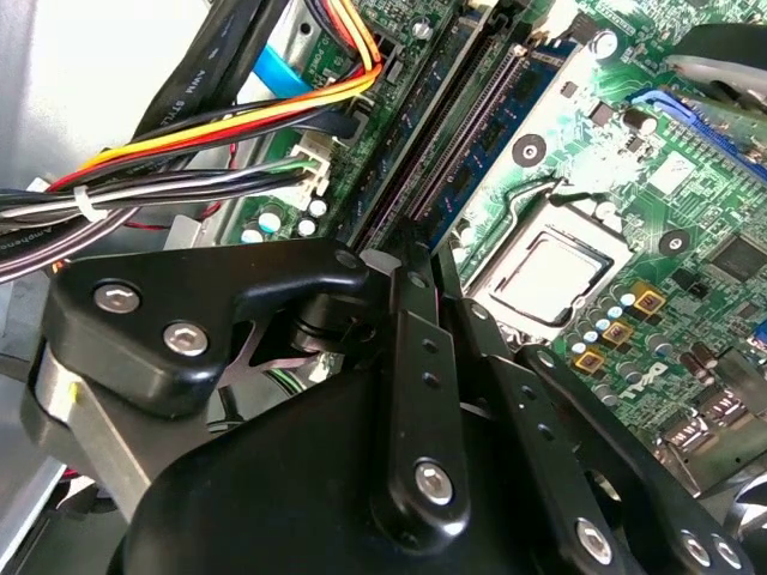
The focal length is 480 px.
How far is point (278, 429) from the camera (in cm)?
7.2
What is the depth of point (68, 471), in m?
0.159
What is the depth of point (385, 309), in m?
0.115
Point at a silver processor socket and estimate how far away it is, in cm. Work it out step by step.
Location: (555, 262)
Endpoints: (510, 326), (590, 217)
Apparent span = √((590 - 510)² + (326 - 217)²) = 135 px
Physical span ≈ 5.4 cm
Distance = focal length × physical span / apparent span = 480 × 5.4 / 135 = 19.2 cm
